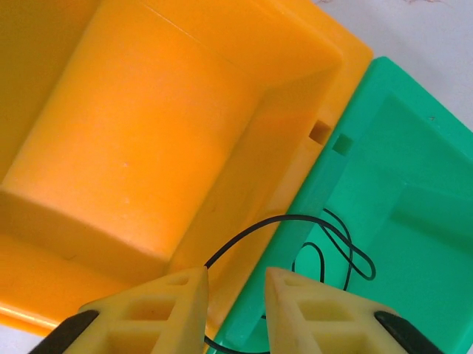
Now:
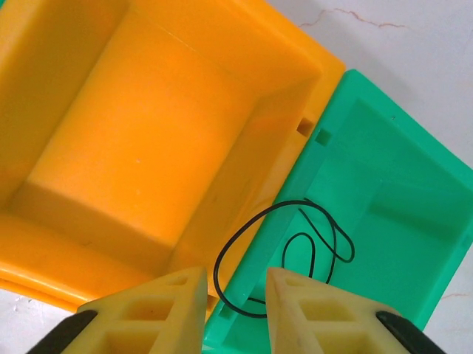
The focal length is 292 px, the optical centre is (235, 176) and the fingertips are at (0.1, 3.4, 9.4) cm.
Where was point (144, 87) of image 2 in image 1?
[131, 79]
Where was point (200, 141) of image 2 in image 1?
[197, 142]
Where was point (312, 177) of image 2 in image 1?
[329, 192]
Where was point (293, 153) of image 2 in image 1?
[305, 162]
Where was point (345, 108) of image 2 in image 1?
[372, 107]
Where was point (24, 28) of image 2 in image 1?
out of view
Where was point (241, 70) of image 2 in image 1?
[244, 58]
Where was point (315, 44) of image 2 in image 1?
[335, 25]
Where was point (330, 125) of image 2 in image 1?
[352, 128]
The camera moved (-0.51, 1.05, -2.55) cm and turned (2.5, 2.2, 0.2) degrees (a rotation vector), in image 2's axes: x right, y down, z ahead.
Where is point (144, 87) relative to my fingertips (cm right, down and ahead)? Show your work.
Match in image 1: (131, 79)
Lens distortion: small
Without the rotation = (131, 79) rotated by (-2.5, -2.2, -0.2) degrees = (119, 92)
Shift in x = 119 - 144 = -25 px
Pixels from centre = 119 - 235 = -116 px
Depth = (focal length * move right - pixels from centre * move ahead) / shift = (292 * (-0.51) - (-116) * (-2.55)) / (-25) = (-148.92 - 295.8) / (-25) = -444.72 / (-25) = 17.8 cm
Right of the camera = (x - centre x) * depth / focal length = (144 - 235) * 17.8 / 292 = -5.5 cm
Down from the camera = (y - centre y) * depth / focal length = (87 - 176) * 17.8 / 292 = -5.4 cm
From the fingertips = (right, down, depth) - fingertips = (-5.5, -5.4, 17.8) - (0.1, 3.4, 9.4) = (-5.6, -8.8, 8.4) cm
Is that point where the fingertips would close? no
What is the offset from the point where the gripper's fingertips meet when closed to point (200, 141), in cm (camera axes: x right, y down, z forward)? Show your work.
Match in image 1: (197, 142)
Lens distortion: small
Without the rotation = (197, 142) rotated by (-2.5, -2.2, -0.2) degrees = (186, 155)
Shift in x = 186 - 200 = -14 px
Pixels from centre = 186 - 235 = -49 px
Depth = (focal length * move right - pixels from centre * move ahead) / shift = (292 * (-0.51) - (-49) * (-2.55)) / (-14) = (-148.92 - 124.95) / (-14) = -273.87 / (-14) = 19.6 cm
Right of the camera = (x - centre x) * depth / focal length = (200 - 235) * 19.6 / 292 = -2.3 cm
Down from the camera = (y - centre y) * depth / focal length = (141 - 176) * 19.6 / 292 = -2.3 cm
From the fingertips = (right, down, depth) - fingertips = (-2.3, -2.3, 19.6) - (0.1, 3.4, 9.4) = (-2.4, -5.7, 10.2) cm
Is that point where the fingertips would close? no
